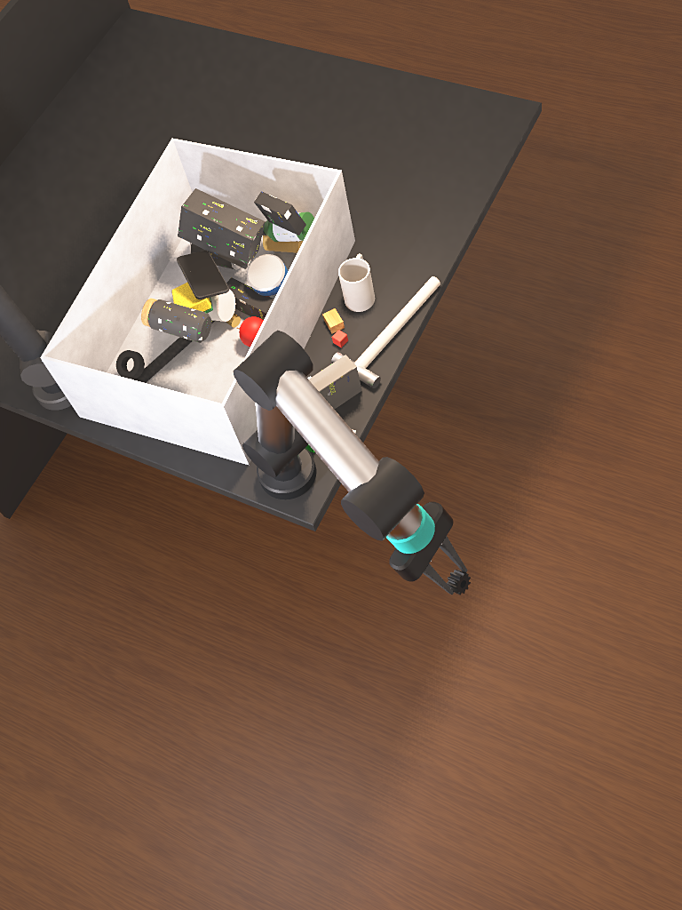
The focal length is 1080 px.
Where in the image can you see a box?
(220,228)

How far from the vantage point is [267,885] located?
260.8cm

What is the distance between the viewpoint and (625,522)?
294.5 cm

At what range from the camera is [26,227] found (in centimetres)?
258.0

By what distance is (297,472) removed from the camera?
2092mm

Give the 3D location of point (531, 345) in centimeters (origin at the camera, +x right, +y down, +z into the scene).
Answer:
(57.9, -33.3, 327.3)

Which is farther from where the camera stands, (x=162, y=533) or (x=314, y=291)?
(x=162, y=533)

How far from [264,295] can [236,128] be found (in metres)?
0.58

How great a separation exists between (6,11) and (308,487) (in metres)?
1.40

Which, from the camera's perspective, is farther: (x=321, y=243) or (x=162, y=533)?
(x=162, y=533)

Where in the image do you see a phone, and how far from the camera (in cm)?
(202, 275), 222.5 cm

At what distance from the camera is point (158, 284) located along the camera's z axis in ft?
7.97

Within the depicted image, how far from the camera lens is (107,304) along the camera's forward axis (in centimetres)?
225.8

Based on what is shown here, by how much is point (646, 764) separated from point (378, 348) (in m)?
1.24

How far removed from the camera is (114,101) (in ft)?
9.04

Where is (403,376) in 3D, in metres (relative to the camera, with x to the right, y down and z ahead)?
(0.191, -0.239, 3.282)

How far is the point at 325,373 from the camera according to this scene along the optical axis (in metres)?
2.14

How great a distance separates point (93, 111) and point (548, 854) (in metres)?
2.15

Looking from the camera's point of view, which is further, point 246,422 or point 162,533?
point 162,533
